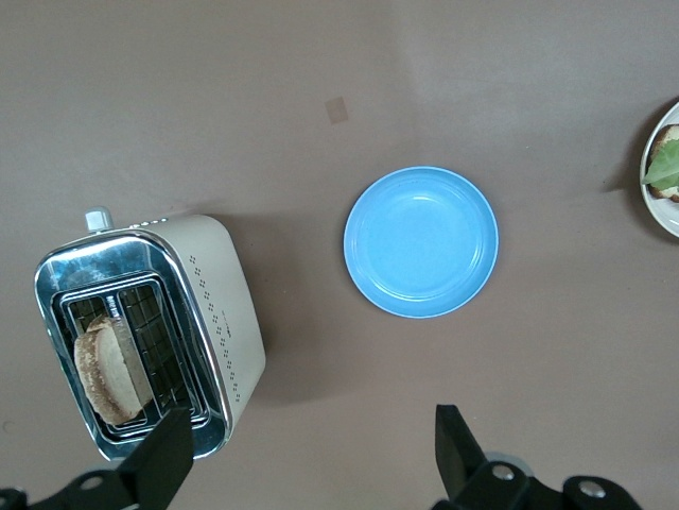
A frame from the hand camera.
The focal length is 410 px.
(1) Trimming one side off the image so that the toaster is cut out, which side goes, the left or right?
1) right
2) left
Solution: 2
(2) Scanning the camera image from right to left, does the toaster show up later than the gripper?
1) no
2) yes
Solution: 2
